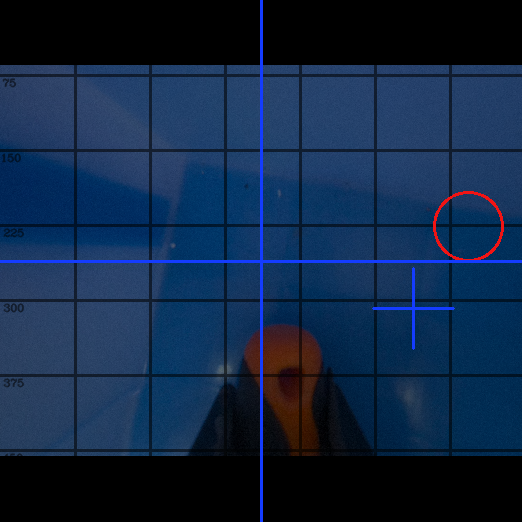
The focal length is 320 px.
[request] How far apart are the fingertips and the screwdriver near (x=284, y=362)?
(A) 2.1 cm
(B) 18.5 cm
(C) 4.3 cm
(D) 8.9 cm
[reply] A
